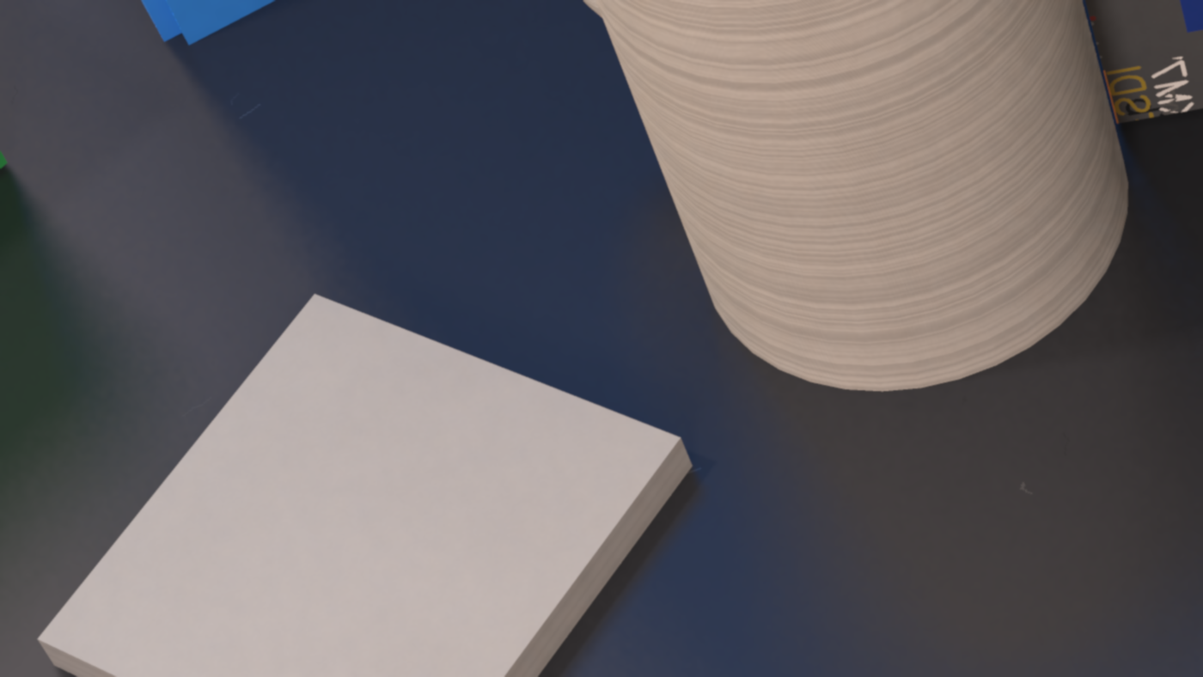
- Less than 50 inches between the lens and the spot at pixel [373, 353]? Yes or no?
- Yes.
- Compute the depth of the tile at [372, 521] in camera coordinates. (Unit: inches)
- 25.1 inches.
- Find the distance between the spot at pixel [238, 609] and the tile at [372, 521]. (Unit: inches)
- 1.0 inches.
